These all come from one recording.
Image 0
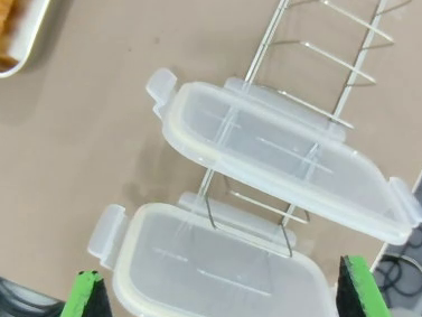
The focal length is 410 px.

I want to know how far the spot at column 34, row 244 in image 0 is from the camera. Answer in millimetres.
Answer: 390
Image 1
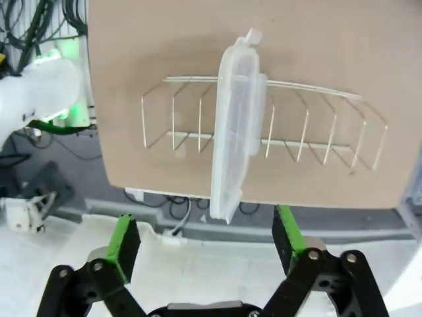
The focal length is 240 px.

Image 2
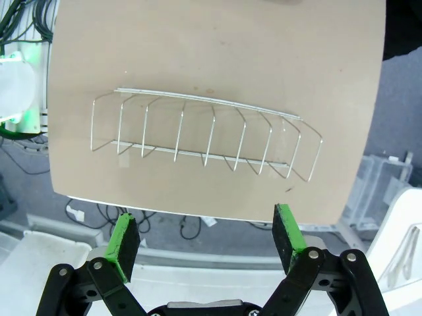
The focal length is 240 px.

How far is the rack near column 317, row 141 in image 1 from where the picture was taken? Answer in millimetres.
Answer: 357
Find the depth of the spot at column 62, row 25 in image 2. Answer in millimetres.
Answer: 307
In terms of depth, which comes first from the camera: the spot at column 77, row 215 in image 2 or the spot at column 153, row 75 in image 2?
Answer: spot at column 153, row 75 in image 2
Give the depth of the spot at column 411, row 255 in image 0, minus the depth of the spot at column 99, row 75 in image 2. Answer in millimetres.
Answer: 1123
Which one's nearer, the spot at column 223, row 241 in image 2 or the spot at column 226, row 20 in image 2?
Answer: spot at column 226, row 20 in image 2
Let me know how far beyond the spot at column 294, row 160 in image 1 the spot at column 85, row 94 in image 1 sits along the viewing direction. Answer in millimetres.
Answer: 149
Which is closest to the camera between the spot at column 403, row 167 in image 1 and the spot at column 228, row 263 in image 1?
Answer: spot at column 403, row 167 in image 1
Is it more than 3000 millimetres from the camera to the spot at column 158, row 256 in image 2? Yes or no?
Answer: No
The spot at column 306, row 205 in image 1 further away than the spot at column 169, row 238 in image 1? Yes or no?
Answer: No
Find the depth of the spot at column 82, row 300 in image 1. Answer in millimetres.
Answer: 86
